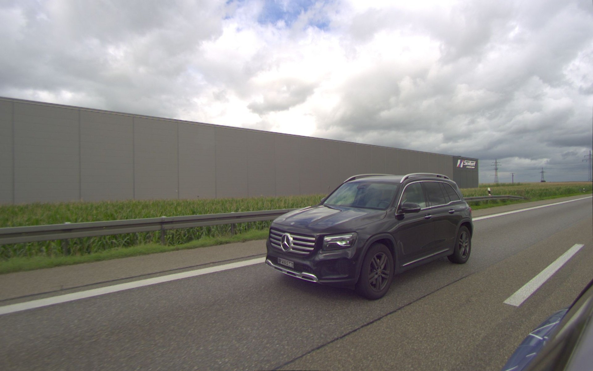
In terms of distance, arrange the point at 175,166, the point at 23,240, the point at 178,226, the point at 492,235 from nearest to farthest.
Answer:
the point at 23,240
the point at 178,226
the point at 492,235
the point at 175,166

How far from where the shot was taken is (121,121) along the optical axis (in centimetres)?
5001

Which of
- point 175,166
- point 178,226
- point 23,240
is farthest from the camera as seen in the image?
point 175,166

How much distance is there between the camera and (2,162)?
40778 mm

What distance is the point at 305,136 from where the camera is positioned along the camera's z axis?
75.9 m

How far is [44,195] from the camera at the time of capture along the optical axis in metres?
43.5

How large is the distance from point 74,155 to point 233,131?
27.5 metres

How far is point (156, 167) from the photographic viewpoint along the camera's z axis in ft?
175

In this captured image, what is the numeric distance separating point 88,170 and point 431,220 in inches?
2114

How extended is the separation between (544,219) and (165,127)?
54.2 metres

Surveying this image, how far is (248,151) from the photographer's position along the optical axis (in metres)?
65.5

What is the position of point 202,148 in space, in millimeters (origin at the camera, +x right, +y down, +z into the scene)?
(-17295, -6101, 58724)

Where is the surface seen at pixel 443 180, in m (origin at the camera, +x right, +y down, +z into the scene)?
(2.88, -0.03, 5.86)

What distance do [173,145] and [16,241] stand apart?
52.6 metres

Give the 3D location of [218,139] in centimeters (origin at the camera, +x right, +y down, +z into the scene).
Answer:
(-1475, -810, 6085)

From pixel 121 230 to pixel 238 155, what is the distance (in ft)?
189

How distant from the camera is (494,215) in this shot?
1464 centimetres

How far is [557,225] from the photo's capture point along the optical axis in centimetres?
1086

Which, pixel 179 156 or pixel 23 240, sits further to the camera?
pixel 179 156

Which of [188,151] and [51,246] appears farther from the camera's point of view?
[188,151]

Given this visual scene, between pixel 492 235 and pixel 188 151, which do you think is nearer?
pixel 492 235

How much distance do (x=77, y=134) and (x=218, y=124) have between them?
23309 millimetres

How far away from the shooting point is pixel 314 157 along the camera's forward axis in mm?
77790
